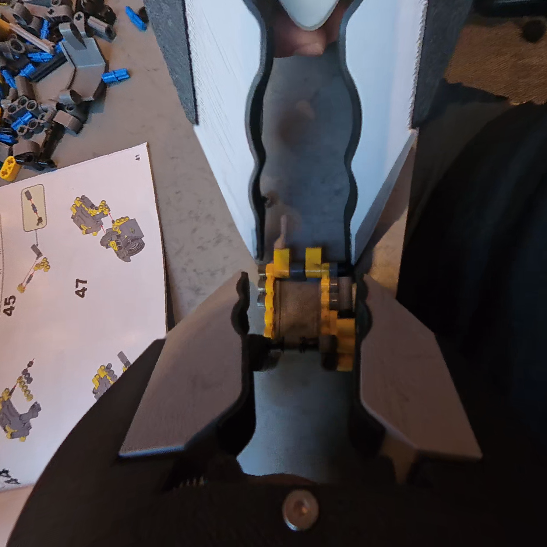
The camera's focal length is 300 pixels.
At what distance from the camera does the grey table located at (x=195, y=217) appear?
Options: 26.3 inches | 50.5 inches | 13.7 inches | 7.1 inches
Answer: 7.1 inches
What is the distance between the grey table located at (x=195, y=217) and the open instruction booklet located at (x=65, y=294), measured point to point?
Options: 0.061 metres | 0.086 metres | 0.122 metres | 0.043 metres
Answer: 0.086 metres
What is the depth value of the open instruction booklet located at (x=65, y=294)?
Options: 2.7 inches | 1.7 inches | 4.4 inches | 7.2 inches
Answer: 7.2 inches
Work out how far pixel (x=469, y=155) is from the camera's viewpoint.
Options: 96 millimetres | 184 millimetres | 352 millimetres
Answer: 184 millimetres
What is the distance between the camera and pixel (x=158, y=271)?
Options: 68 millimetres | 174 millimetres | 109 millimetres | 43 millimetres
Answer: 174 millimetres
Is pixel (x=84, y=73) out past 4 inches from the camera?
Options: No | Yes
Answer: Yes
